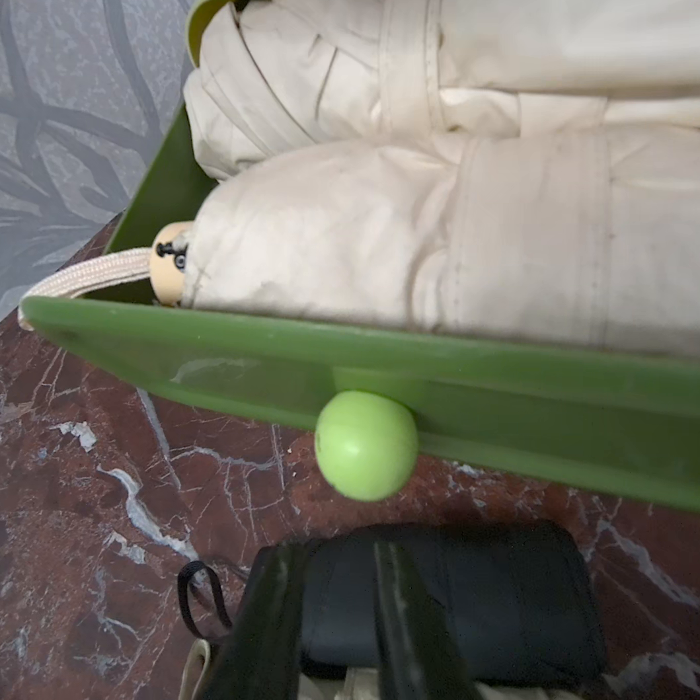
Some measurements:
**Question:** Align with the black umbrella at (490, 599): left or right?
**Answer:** Hmm, right.

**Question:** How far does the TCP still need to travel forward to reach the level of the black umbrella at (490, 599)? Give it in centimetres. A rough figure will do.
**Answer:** Approximately 5 centimetres.

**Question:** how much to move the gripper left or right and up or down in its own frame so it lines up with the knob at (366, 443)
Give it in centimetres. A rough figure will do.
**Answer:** It's 1 centimetre right and 2 centimetres up in the gripper's frame.

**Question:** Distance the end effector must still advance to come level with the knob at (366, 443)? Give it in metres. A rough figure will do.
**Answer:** Approximately 0.01 metres.

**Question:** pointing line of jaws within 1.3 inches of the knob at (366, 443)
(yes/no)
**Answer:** Yes

